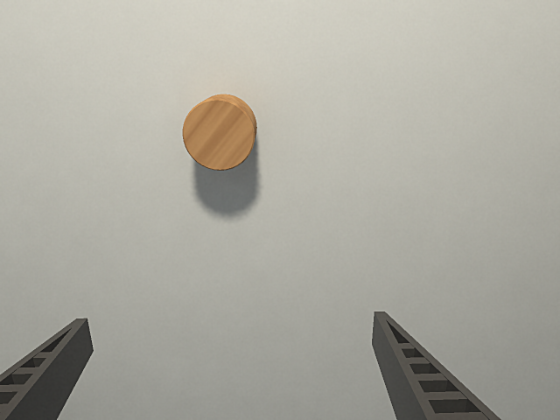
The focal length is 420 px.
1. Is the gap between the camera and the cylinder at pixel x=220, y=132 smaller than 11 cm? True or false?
False
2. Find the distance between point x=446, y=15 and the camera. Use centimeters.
26 cm
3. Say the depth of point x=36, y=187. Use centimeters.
30 cm
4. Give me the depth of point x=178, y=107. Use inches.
11 in
